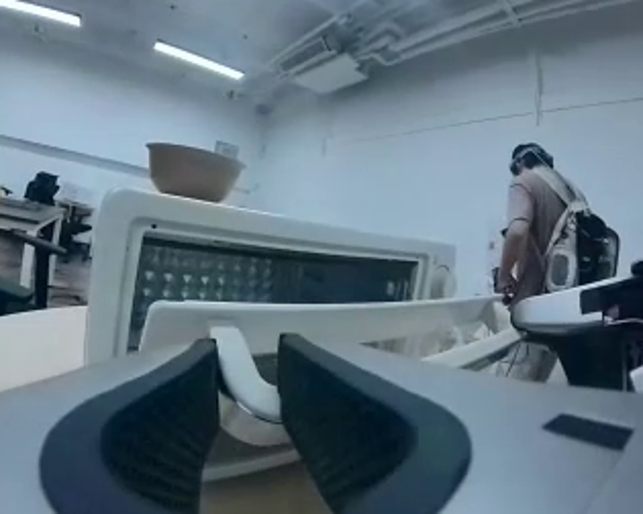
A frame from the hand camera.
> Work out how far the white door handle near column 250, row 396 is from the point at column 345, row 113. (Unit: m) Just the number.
4.06
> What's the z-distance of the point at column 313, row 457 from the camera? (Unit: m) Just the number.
0.10
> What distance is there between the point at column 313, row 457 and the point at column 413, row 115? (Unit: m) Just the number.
3.44
